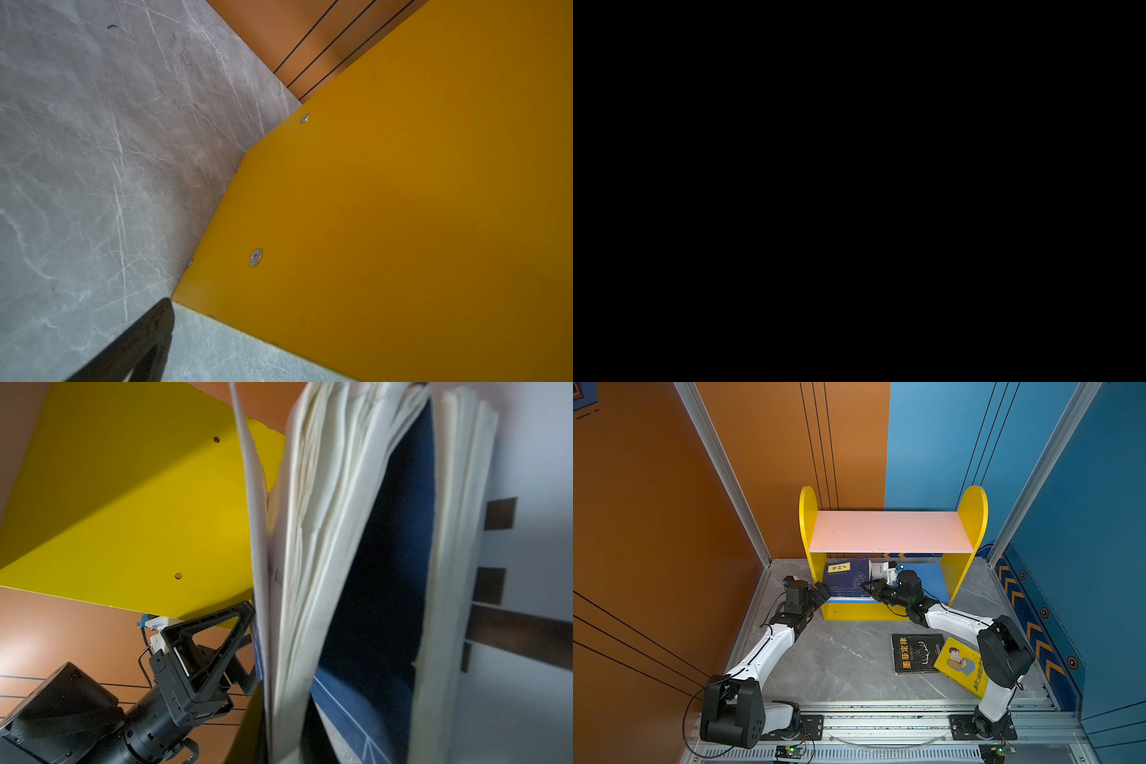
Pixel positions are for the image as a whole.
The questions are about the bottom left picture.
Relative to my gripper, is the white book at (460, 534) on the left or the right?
My answer: right.

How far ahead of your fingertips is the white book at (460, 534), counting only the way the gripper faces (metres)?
0.012 metres along the approach axis.

